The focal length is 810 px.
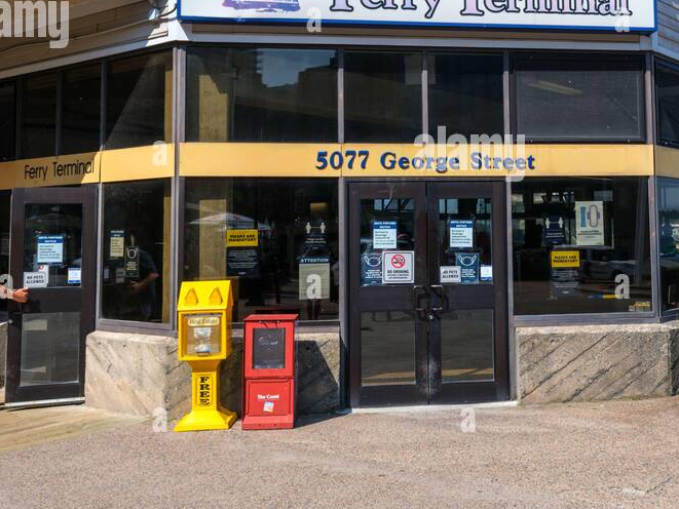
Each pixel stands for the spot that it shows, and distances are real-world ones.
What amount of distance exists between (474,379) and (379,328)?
1123 mm

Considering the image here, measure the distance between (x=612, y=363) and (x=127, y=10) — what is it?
6.34 m

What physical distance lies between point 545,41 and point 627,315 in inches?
123

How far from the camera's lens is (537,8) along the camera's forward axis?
8303mm

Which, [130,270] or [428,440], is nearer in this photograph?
[428,440]

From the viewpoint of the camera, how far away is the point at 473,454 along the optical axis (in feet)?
21.9

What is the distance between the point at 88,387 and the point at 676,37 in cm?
765

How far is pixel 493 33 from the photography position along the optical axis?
27.7ft

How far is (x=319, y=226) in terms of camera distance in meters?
8.43

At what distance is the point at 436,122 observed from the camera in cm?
847

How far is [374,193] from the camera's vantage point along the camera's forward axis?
839 cm

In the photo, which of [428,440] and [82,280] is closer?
[428,440]

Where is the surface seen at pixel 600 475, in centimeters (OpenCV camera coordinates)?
(195, 166, 591)

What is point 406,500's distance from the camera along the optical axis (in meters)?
5.63

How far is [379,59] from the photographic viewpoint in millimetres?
8496

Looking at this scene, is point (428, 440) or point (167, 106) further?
point (167, 106)

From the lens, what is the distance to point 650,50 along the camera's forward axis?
849cm

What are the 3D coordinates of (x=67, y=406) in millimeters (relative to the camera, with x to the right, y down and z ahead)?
(-2812, 1588, 9226)

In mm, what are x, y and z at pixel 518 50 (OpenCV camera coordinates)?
(1942, -2225, 8517)

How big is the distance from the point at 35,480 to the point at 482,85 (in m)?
5.49

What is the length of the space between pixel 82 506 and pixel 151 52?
15.7 feet
